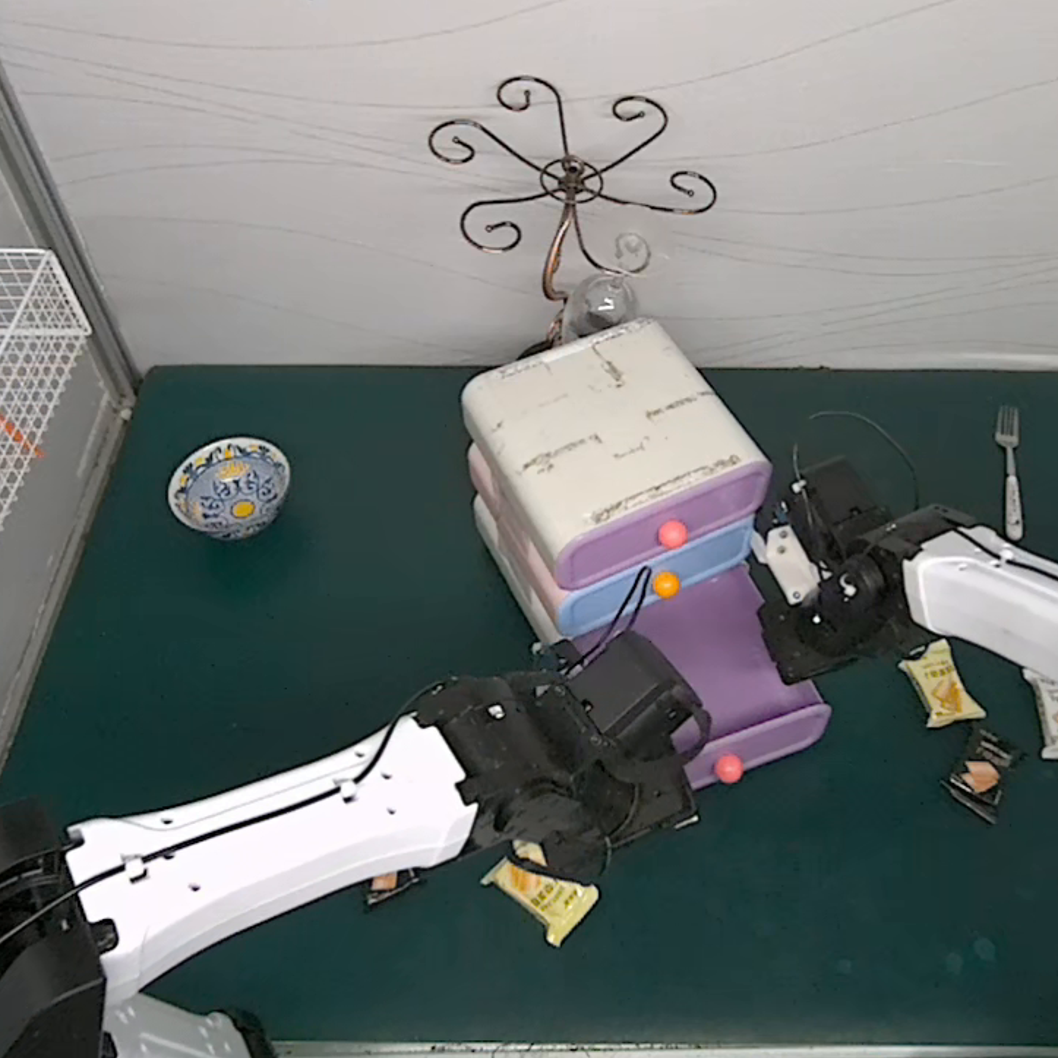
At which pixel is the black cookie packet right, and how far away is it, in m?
(978, 782), 0.909 m
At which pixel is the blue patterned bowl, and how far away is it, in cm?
(227, 488), 110.3 cm
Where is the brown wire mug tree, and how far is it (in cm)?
(580, 190), 94.3 cm
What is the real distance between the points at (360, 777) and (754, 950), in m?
0.467
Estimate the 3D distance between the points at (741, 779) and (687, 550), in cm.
19.5
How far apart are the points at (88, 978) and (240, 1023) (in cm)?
29.9
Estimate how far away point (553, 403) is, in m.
0.898
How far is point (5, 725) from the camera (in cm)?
100.6
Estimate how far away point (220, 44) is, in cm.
95.8
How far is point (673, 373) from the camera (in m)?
0.931
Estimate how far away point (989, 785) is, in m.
0.906
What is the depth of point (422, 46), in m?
0.962
